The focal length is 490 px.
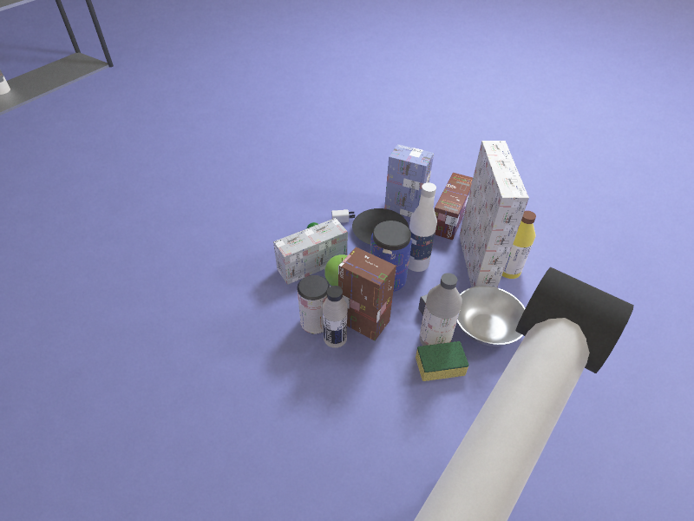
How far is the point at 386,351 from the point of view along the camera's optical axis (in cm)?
101.6

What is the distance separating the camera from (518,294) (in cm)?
112.6

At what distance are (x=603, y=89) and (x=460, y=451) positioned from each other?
1862 millimetres

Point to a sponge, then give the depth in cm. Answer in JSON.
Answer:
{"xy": [441, 360], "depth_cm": 95.6}

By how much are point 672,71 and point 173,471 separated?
2.237 meters

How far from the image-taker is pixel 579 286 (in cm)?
46.0

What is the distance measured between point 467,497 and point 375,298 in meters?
0.585

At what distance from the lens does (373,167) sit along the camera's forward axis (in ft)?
4.826

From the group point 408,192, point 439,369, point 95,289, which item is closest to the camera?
point 439,369

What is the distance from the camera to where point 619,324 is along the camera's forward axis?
43.2 cm

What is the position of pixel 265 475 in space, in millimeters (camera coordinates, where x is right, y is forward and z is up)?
(-140, 839, -370)

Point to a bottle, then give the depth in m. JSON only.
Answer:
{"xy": [520, 247], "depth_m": 1.085}

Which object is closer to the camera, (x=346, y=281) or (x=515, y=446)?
(x=515, y=446)

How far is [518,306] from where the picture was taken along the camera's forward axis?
1.054m

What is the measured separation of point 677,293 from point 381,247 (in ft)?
2.337

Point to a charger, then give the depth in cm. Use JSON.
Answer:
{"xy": [342, 215], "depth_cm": 127.4}

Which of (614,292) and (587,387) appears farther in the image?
(614,292)

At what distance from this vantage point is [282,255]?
1.083m

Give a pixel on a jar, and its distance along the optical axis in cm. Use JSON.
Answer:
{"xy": [393, 247], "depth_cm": 102.3}

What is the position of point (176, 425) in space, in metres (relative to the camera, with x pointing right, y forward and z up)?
(-0.315, 0.901, -0.304)

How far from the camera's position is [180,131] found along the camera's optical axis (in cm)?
160.0
